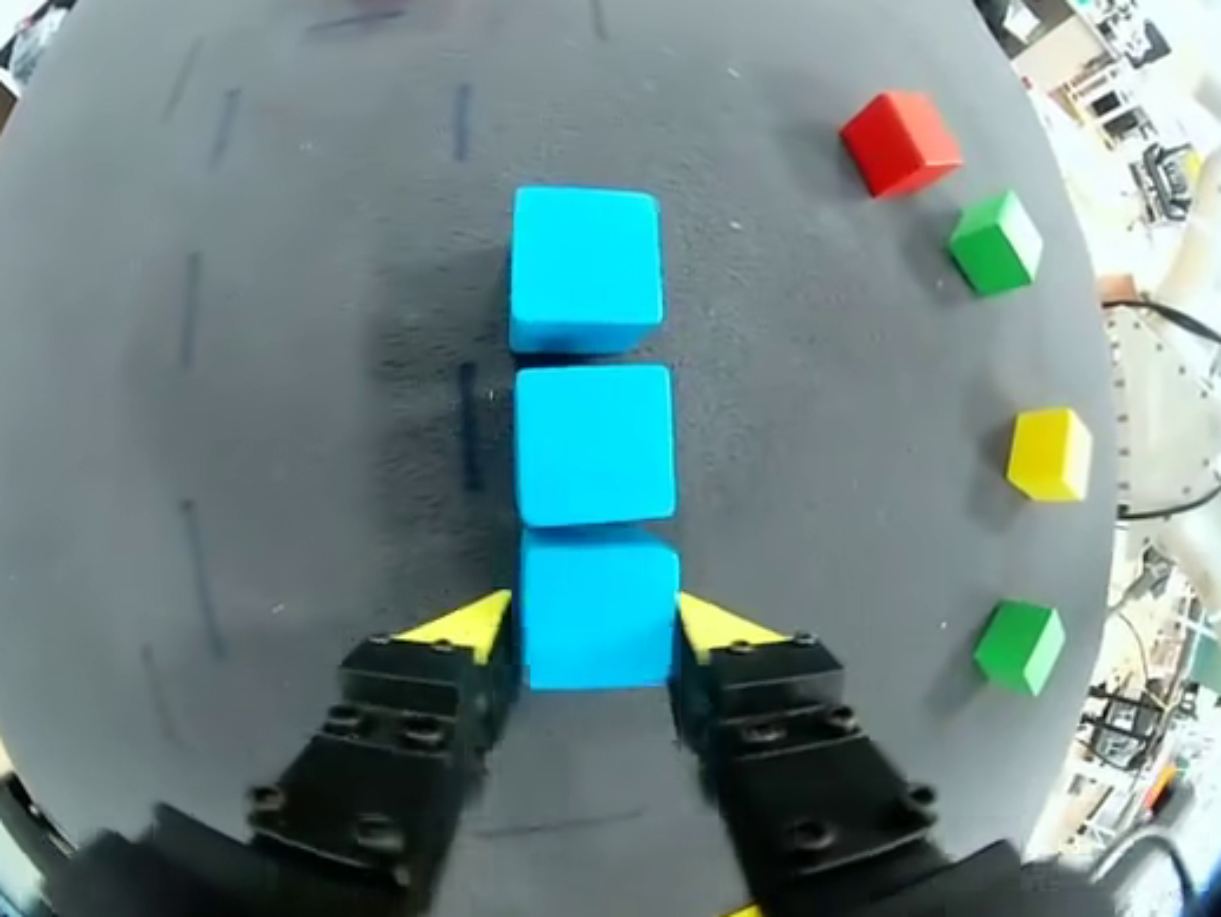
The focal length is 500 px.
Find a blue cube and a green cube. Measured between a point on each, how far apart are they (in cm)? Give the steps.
Blue cube: pixel (585, 253), depth ~ 9.6 cm
Green cube: pixel (995, 241), depth ~ 13.2 cm
Offset in the image plane ~ 15.6 cm
Depth offset = 13.2 - 9.6 = 3.6 cm
Distance = sqrt(offset in the image plane**2 + depth offset**2) = sqrt(15.6**2 + 3.6**2) = 16.0 cm
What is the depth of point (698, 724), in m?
0.072
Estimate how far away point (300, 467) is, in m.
0.110
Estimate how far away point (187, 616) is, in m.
0.098
